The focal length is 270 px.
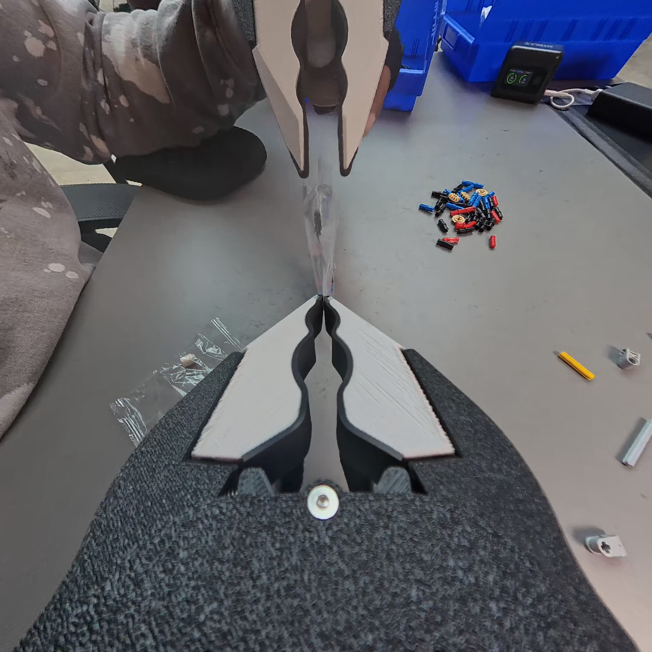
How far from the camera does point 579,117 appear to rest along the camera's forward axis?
0.410m

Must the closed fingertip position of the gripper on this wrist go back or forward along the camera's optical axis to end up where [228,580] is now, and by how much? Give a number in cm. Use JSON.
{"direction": "back", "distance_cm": 11.0}

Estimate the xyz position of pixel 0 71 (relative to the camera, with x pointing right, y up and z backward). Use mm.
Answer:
(-279, 218, -234)

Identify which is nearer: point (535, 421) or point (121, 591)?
point (121, 591)

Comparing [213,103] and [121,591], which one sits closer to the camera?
[121,591]

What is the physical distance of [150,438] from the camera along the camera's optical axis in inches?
2.65

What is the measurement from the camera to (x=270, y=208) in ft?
0.979

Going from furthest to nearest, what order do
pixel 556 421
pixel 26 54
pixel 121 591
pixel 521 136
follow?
1. pixel 521 136
2. pixel 26 54
3. pixel 556 421
4. pixel 121 591

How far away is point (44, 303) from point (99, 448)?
0.119 meters

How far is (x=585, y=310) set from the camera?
22.6 centimetres

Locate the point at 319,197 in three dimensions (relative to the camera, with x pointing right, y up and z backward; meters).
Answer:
(-0.004, 0.066, -0.140)

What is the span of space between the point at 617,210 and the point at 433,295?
0.820ft

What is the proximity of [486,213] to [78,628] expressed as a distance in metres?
0.357

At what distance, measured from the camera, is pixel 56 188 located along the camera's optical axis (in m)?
0.254

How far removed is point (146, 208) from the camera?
299mm

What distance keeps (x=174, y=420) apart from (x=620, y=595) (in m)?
0.223

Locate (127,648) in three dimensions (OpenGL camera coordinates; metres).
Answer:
(-0.027, -0.043, -0.037)

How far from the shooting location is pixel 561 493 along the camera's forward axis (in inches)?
6.20

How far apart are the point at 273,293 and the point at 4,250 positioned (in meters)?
0.187

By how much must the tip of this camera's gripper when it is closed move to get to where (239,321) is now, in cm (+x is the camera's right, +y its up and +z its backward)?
(-7.0, -1.0, -6.9)

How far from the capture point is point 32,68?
245mm

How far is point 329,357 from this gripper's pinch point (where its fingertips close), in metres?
0.064

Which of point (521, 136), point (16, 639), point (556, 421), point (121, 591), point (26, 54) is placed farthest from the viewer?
point (521, 136)

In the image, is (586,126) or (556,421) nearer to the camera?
(556,421)

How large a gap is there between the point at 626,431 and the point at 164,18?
48.9 centimetres

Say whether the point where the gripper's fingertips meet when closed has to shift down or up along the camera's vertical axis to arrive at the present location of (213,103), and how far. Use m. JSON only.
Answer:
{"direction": "up", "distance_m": 0.216}

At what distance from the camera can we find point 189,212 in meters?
0.295
